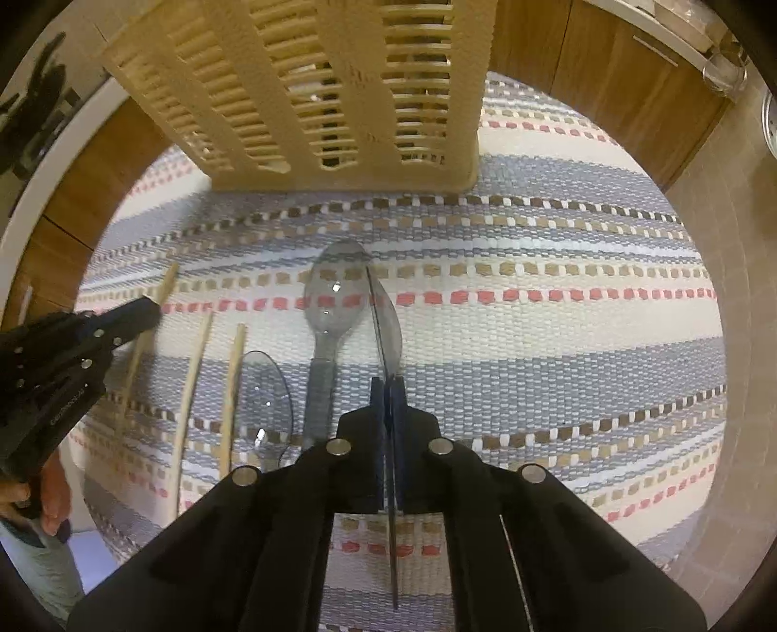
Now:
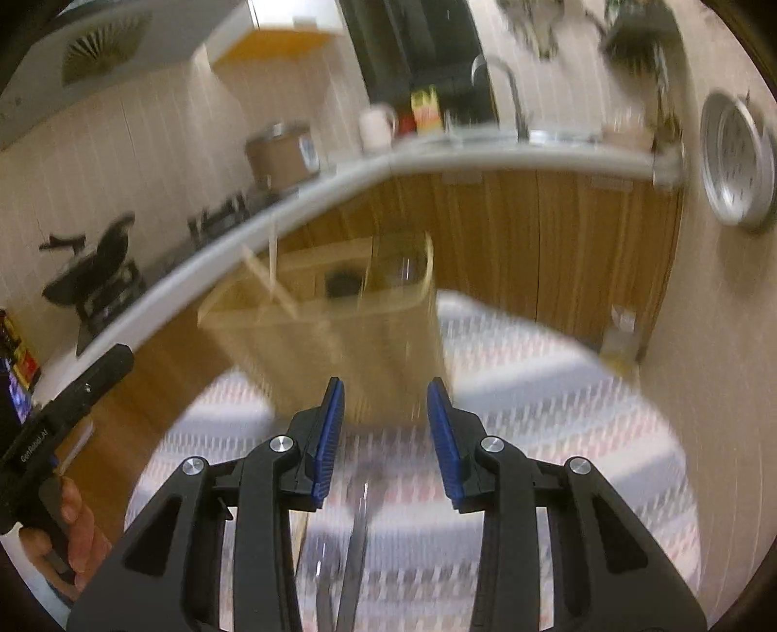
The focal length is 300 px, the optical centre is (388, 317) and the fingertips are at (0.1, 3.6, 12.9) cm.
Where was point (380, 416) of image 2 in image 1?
[366, 171]
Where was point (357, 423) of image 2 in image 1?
[329, 185]
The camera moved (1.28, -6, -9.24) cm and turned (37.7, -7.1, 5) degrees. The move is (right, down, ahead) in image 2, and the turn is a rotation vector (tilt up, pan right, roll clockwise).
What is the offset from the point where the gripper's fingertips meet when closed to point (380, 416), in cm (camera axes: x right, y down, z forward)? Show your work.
Match in image 1: (366, 171)
Lens distortion: too large to triangulate
Estimated depth ≈ 25.2 cm
Right of the camera ≈ -0.7 cm
Down from the camera ≈ 8.6 cm
From the fingertips = (right, down, depth) - fingertips = (-0.7, 8.6, 25.2) - (0.1, 3.6, 12.9) = (-0.8, 5.0, 12.3) cm
Between the fingers? no
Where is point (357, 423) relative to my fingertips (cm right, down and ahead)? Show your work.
Match in image 1: (329, 185)
Lens distortion: too large to triangulate
Estimated depth ≈ 26.4 cm
Right of the camera ≈ -2.9 cm
Down from the camera ≈ 9.7 cm
From the fingertips = (right, down, depth) - fingertips = (-2.9, 9.7, 26.4) - (0.1, 3.6, 12.9) = (-3.0, 6.1, 13.5) cm
Between the fingers? no
